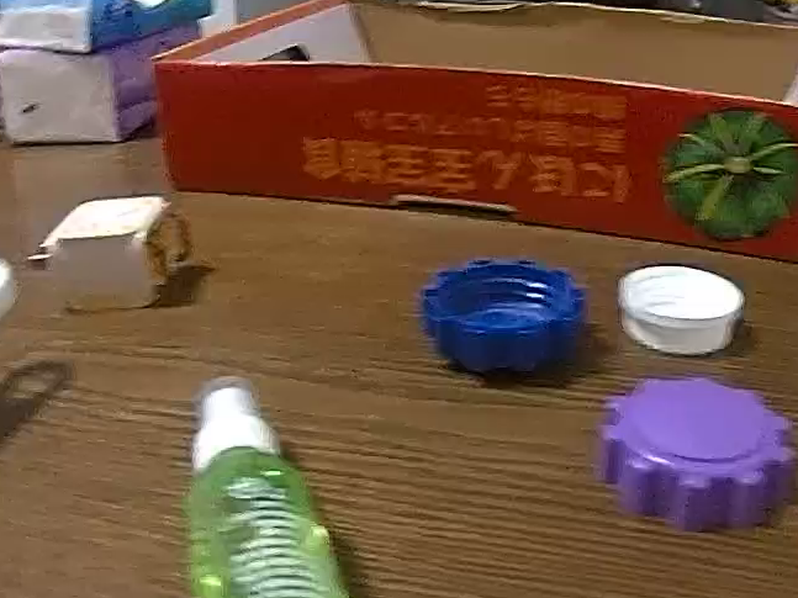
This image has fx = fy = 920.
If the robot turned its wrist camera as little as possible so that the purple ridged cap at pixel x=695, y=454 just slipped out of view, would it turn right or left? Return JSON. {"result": "left"}
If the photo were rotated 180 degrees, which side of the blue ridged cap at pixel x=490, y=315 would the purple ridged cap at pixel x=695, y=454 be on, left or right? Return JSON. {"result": "left"}
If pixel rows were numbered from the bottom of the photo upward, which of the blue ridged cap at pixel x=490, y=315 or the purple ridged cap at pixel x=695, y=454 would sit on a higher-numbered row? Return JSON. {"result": "the blue ridged cap"}
